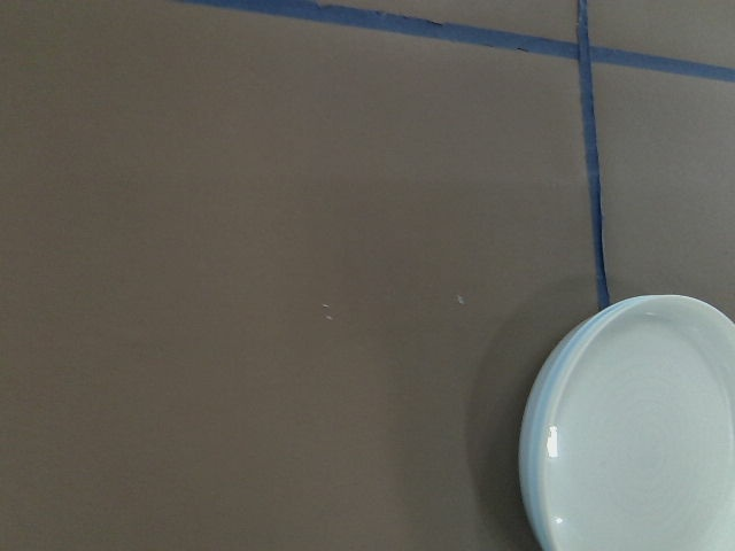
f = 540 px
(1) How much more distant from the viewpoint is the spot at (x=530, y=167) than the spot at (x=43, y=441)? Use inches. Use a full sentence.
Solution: The difference in camera distance, the spot at (x=530, y=167) minus the spot at (x=43, y=441), is 3.7 inches.
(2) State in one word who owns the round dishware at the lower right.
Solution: Unknown
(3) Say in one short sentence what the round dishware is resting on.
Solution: It is resting on a brown surface marked with blue tape.
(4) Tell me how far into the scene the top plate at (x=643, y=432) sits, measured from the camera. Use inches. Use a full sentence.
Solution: Seen from the camera, the top plate at (x=643, y=432) lies at a depth of 12.5 inches.
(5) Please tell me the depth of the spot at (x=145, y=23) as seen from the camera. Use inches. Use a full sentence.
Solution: The z-distance from the camera to the spot at (x=145, y=23) is 9.4 inches.
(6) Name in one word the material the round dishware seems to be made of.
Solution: Ceramic
